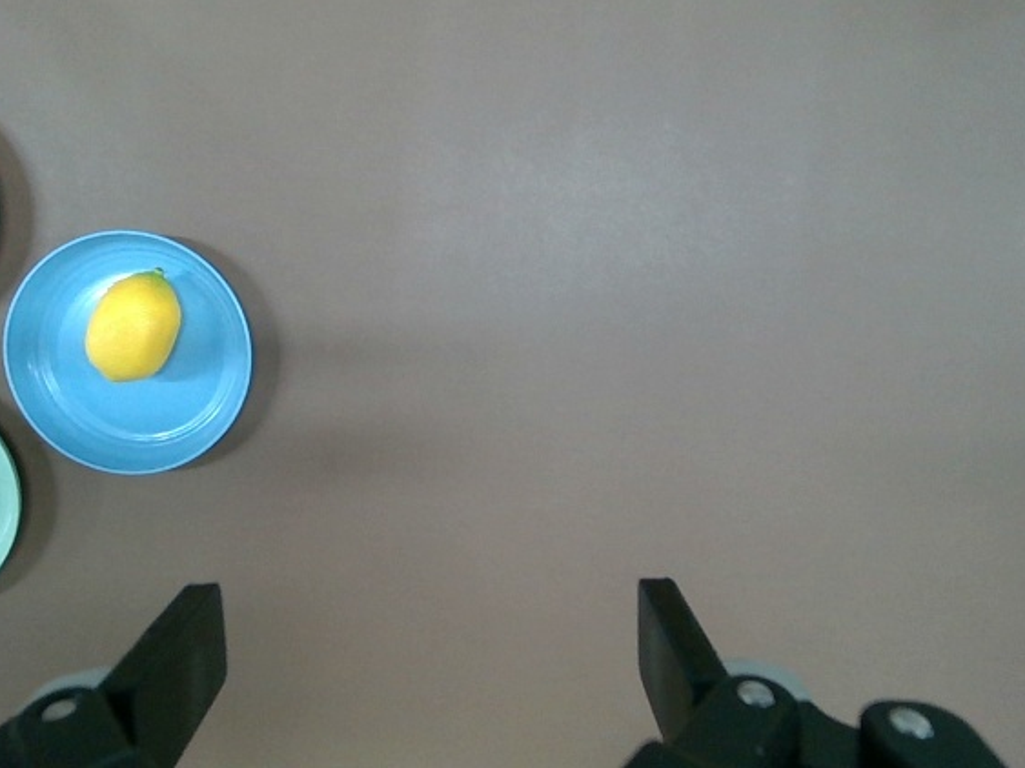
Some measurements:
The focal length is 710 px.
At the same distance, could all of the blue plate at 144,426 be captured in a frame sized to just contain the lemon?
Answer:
no
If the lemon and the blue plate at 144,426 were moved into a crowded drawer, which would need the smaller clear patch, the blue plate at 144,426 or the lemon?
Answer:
the lemon
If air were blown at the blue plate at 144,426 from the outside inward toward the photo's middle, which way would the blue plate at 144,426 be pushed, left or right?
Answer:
right
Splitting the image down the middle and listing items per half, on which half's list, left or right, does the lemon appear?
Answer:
left
